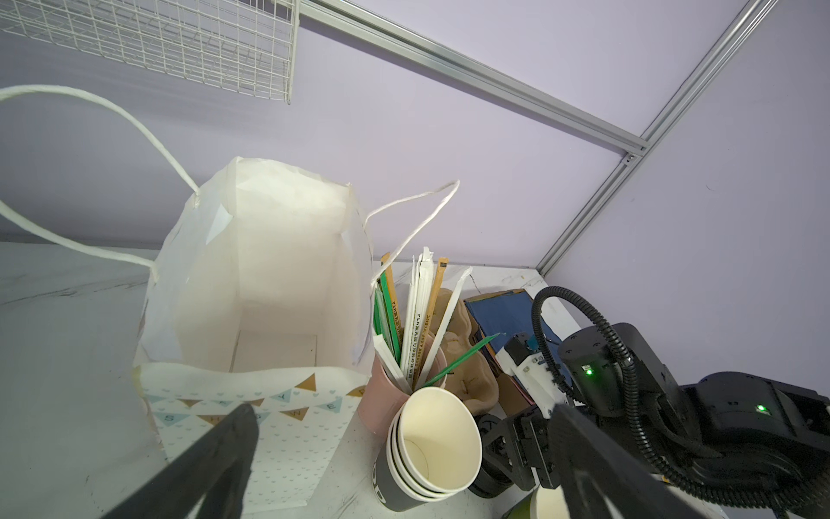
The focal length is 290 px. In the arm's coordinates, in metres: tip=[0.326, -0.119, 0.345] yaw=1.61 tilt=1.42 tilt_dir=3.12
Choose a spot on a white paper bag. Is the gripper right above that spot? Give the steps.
White paper bag: pixel (269, 278)
Spot straight below the gripper: below the picture
Error right in the picture ≈ -0.117 m
Error up in the picture ≈ 0.242 m
Picture right, in the arm's axes = (cos(yaw), sin(yaw)) = (cos(1.61), sin(1.61)) = (-0.039, 0.999)
Picture up, in the arm's axes = (-sin(yaw), cos(yaw)) = (-0.999, -0.039)
Move = error right · picture right + error up · picture up = -0.117 · (-0.039, 0.999) + 0.242 · (-0.999, -0.039) = (-0.237, -0.126) m
Goal = tip + move = (0.326, -0.119) + (-0.237, -0.126) = (0.089, -0.245) m
Distance to move = √((-0.237)² + (-0.126)²) = 0.268 m
Lined up (within 0.02 m)? 0.268 ≥ 0.02, so no
